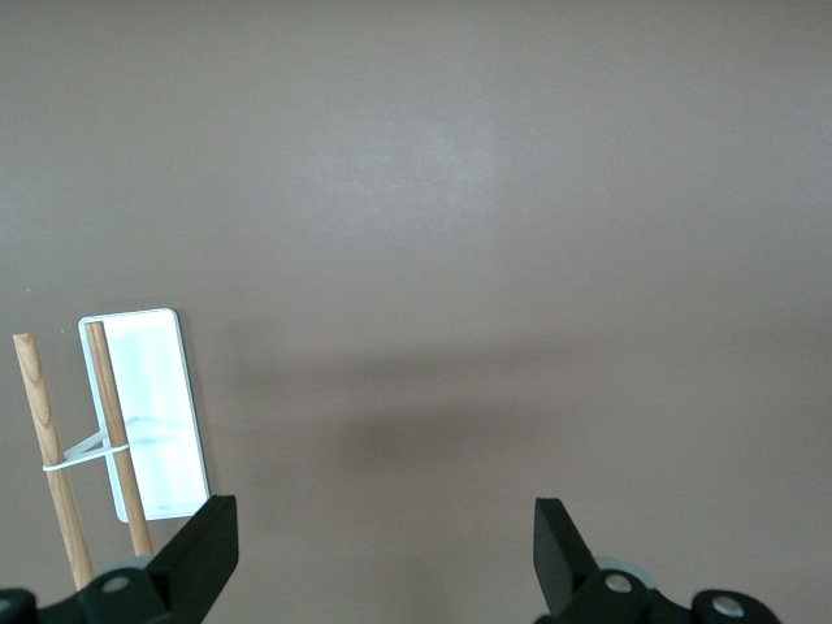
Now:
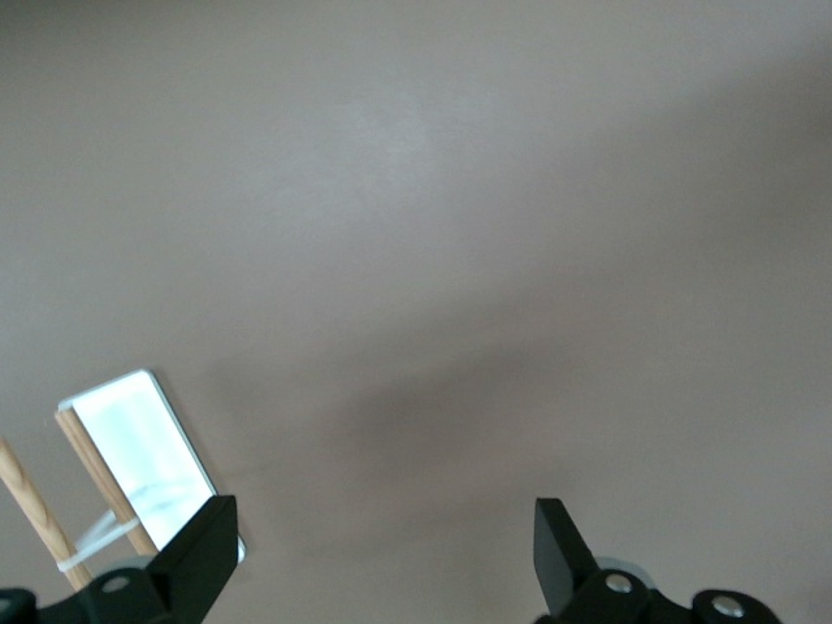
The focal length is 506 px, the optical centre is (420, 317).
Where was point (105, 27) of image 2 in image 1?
out of view
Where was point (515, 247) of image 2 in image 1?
[545, 294]
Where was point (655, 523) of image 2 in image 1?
hidden
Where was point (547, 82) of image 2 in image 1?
[616, 155]
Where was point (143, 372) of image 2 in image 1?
[170, 311]
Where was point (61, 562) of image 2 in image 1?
[48, 465]
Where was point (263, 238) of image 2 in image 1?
[318, 220]
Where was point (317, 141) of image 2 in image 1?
[394, 147]
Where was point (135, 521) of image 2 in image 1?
[125, 447]
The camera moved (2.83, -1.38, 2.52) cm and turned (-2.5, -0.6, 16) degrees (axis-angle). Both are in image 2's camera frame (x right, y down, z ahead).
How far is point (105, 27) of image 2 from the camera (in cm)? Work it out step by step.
In image 1: out of view, so can't triangulate
Depth by eye ≈ 46.3 cm
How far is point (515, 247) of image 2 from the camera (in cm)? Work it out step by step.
In image 1: (545, 294)
Lens distortion: small
Corrected for the turn = (545, 294) rotated by (2.5, 0.6, -16) degrees = (537, 237)
Shift in x = 537 − 515 = 22 px
Pixels from centre = 537 − 420 = 117 px
Depth = (focal length × move right − pixels from centre × move ahead) / shift = (506 × 2.83 − 117 × 2.52) / 22 = (1431.98 − 294.84) / 22 = 1137.14 / 22 = 51.7 cm
